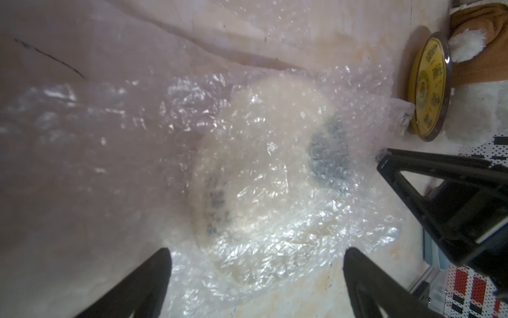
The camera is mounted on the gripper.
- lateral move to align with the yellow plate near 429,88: 0.29 m to the right
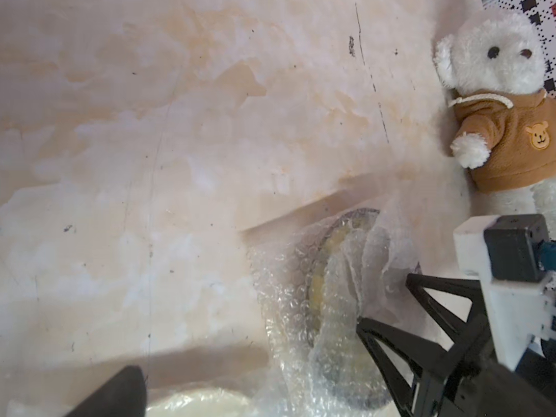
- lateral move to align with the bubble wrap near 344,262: 0.03 m to the right
